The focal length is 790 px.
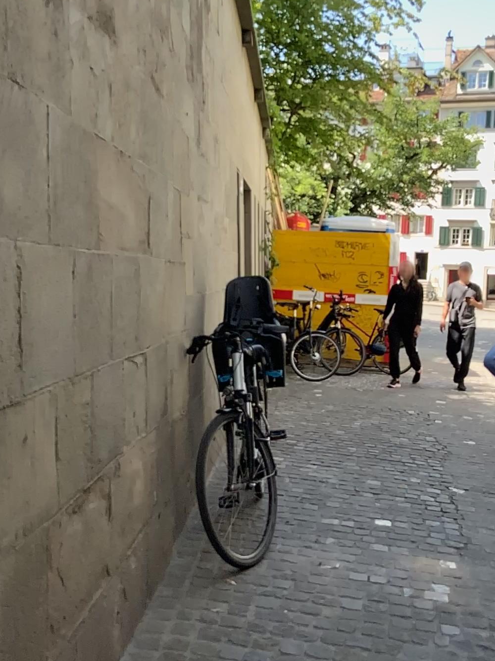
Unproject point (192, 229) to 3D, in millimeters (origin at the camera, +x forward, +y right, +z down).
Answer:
(4449, -310, -571)

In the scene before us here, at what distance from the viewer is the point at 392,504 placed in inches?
186

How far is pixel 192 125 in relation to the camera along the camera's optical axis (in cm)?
447

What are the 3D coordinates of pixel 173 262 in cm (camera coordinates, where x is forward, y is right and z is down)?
(377, -35, -32)

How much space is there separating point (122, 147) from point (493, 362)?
1437 mm

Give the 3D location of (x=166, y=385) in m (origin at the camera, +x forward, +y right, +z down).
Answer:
(3.65, -0.37, 0.25)

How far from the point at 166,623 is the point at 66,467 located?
42.4 inches

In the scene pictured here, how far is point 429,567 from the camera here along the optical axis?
3.71 m

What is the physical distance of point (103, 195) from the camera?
247 cm

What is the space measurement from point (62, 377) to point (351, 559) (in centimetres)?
215

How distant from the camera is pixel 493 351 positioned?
6.93 ft

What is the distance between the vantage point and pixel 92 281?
2358 mm

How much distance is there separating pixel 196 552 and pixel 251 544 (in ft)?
0.95

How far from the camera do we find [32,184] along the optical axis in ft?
6.13

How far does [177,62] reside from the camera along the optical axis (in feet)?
12.9

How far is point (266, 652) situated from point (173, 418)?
146 centimetres

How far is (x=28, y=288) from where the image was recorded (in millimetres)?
1855
